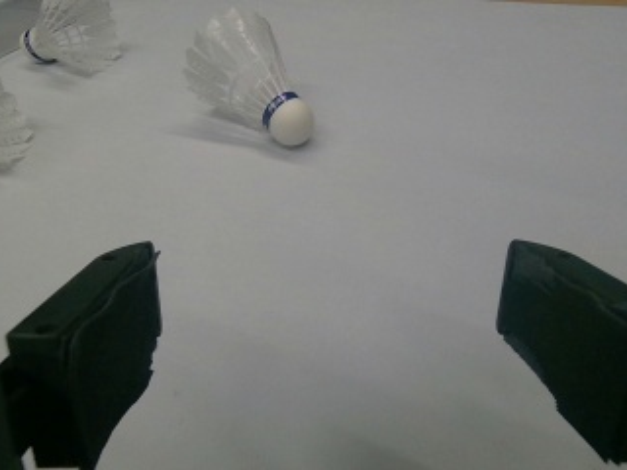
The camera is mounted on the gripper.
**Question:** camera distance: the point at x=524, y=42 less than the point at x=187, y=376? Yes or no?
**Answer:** No

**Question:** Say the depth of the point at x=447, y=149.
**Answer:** The point at x=447, y=149 sits about 9.2in away.

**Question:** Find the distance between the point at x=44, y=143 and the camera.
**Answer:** 10.2in.

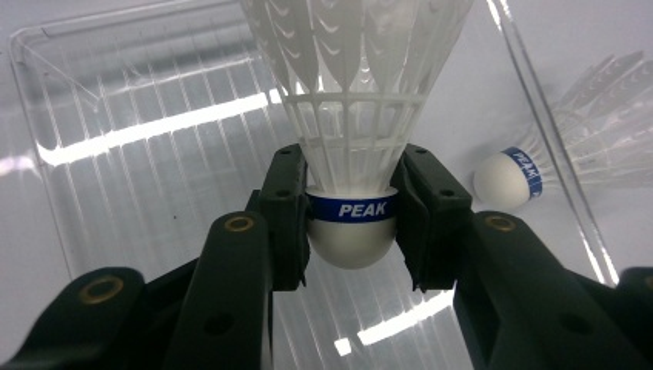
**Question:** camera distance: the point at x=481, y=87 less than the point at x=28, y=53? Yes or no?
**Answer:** No

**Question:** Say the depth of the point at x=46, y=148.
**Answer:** The point at x=46, y=148 sits about 5.3in away.

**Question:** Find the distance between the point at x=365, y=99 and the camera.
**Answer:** 2.6in.

